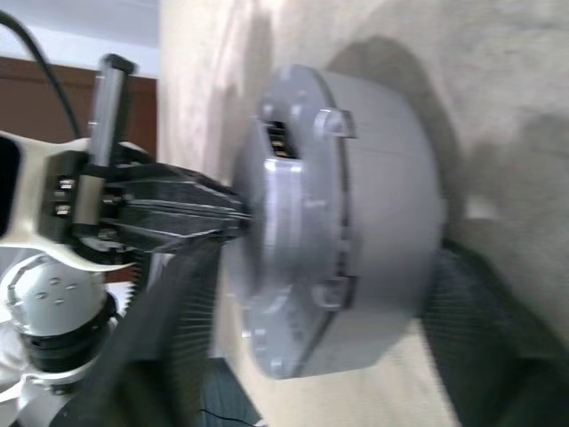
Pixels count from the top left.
Q1. Could you estimate how far the lid @ (284, 267) is from the camera (mm)? Just the number.
A1. 93

Q2. Could you estimate how far the motor housing @ (382, 222) is from the camera (mm)? Just the number.
A2. 75

Q3. Could you estimate how far pixel (300, 59) is from the camera (mm)? Just the number.
A3. 155

